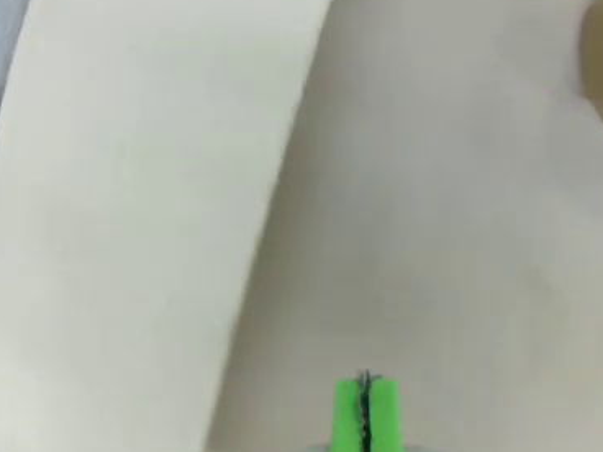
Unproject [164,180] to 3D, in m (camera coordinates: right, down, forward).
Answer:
(-0.056, -0.019, 0.241)

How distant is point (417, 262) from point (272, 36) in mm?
164

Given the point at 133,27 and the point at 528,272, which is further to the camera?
the point at 528,272

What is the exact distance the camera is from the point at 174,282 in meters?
0.248

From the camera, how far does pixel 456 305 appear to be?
337 millimetres

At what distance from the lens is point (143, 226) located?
0.244m

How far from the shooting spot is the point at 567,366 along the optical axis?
337 millimetres

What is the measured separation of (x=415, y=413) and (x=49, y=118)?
0.265 metres

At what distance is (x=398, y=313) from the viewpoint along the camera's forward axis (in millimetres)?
341

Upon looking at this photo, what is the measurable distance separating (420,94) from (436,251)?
3.51 inches

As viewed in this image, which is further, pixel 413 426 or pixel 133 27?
pixel 413 426

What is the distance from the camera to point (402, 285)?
1.110 ft

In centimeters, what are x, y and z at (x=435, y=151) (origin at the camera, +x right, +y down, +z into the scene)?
(7.4, -4.2, 32.4)

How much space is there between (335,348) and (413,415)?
0.217 feet

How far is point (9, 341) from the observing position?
10.12 inches

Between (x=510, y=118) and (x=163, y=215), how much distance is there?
0.197 meters

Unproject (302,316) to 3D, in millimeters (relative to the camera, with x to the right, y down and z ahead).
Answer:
(0, 53, 347)

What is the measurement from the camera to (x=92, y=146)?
0.241 meters

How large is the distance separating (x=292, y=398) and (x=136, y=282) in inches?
5.91

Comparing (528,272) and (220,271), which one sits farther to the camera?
(528,272)

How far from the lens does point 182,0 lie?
0.748 feet
